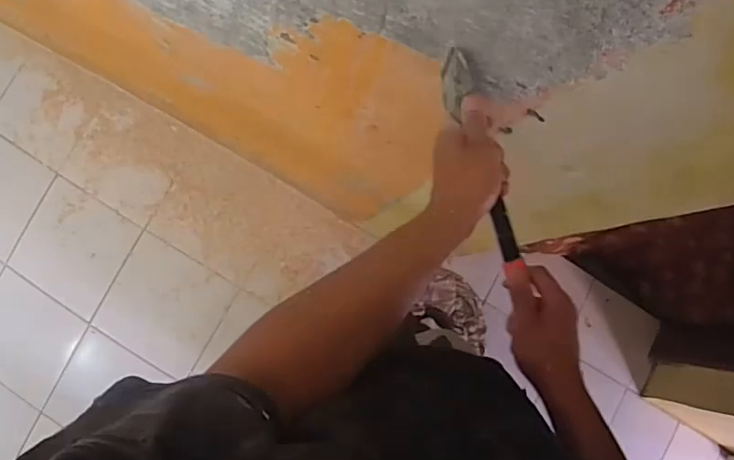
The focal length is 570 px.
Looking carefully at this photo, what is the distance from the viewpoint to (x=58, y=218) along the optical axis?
4.442 feet

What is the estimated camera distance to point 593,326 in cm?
162.8

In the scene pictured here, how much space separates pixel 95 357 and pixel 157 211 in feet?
1.398

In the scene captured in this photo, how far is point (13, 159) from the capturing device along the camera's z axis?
4.407ft

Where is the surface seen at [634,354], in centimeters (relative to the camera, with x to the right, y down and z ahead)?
(87.7, 40.1, 166.1)

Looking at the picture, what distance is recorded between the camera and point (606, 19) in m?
0.364

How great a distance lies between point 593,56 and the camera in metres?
0.411

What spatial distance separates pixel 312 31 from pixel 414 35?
148mm

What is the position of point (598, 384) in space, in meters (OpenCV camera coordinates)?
(0.748, 0.485, 1.648)

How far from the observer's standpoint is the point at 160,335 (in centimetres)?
135.6

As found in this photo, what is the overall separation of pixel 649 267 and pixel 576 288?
0.760 feet

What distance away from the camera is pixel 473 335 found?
4.941 ft

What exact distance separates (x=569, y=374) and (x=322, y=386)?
0.254m

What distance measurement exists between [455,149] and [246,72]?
46.1cm

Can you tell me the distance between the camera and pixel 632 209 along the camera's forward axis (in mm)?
638

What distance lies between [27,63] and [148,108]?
43.1 centimetres

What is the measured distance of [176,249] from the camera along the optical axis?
1381 mm

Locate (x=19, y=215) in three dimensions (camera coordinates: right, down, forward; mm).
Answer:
(-940, -33, 1333)
